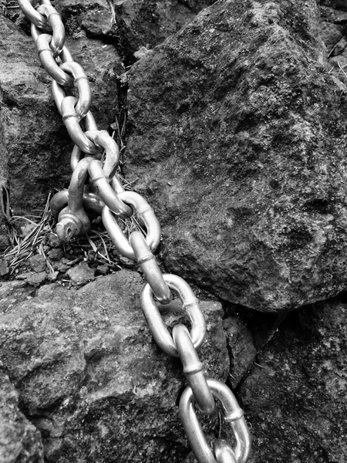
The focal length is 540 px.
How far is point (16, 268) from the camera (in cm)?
52.9
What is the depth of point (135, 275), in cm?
51.1
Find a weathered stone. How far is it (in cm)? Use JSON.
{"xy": [238, 349], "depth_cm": 50.4}
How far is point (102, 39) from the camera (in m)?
0.663
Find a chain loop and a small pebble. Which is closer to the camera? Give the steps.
Chain loop: pixel (193, 370), depth ≈ 41.0 cm
Small pebble: pixel (81, 274), depth ≈ 51.6 cm
Compare the depths: 41.0 < 51.6
Answer: chain loop
